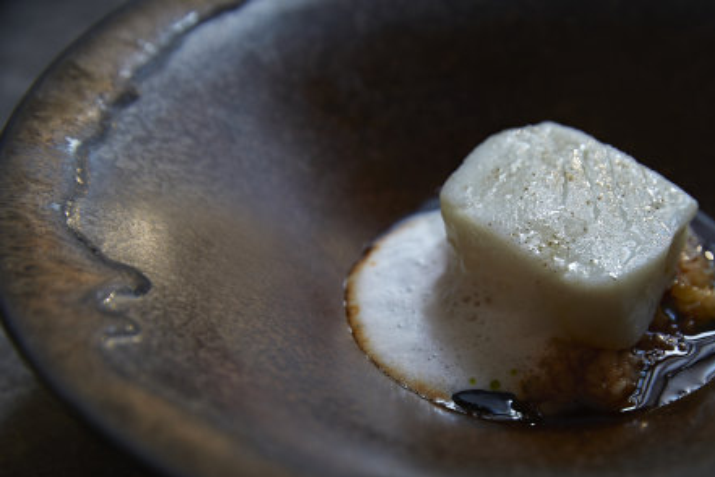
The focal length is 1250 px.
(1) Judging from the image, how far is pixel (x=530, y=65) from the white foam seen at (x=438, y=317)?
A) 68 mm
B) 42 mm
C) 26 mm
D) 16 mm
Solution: A
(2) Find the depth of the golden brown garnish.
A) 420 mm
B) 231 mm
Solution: B
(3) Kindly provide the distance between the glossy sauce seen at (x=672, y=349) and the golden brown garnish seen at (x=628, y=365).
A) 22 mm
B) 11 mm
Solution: B
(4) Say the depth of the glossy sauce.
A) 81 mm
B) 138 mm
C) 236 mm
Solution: C
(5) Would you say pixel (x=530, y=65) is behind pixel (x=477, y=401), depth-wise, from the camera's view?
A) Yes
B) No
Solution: A
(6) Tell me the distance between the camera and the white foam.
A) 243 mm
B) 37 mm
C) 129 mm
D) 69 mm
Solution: A
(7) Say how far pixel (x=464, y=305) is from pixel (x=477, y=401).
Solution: 23 mm
